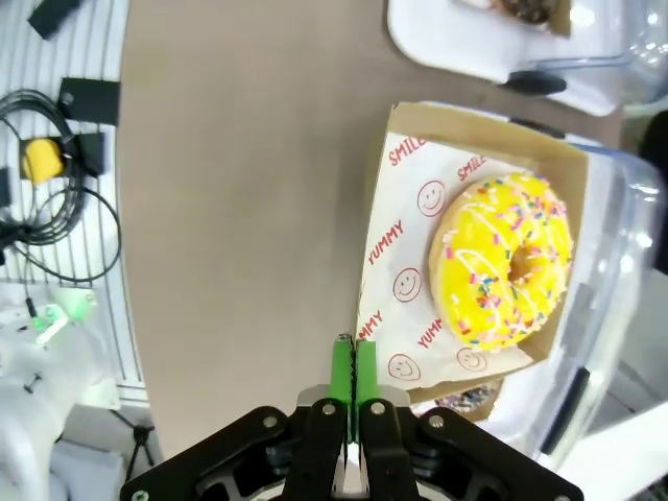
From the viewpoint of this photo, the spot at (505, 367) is nineteen centimetres away.
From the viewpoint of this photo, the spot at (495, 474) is seven centimetres away.
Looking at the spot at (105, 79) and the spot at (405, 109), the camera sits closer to the spot at (405, 109).
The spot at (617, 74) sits thirty-three centimetres from the camera.
